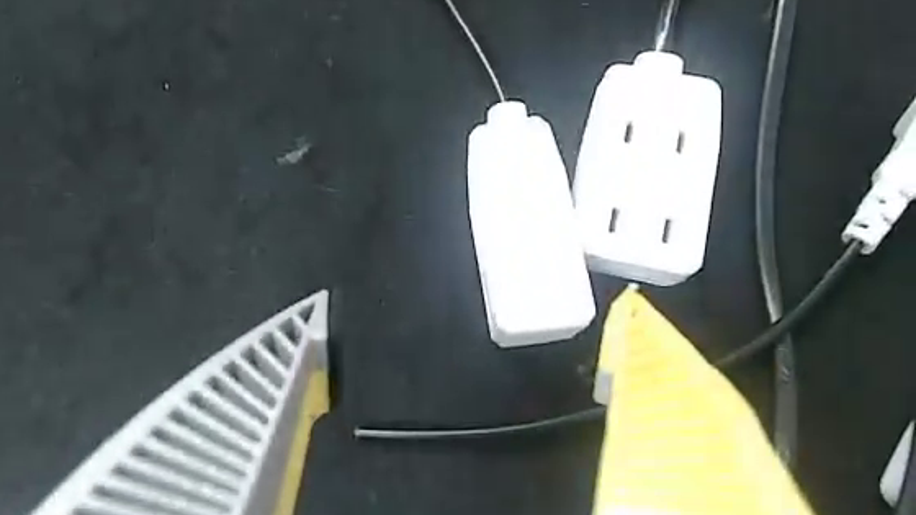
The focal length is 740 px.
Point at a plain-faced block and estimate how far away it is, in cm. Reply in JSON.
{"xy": [524, 232], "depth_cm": 15.5}
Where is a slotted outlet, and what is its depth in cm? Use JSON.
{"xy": [651, 192], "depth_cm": 16.3}
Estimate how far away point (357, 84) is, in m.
0.194
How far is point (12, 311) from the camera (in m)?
0.185
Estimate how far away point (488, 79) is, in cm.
19.1
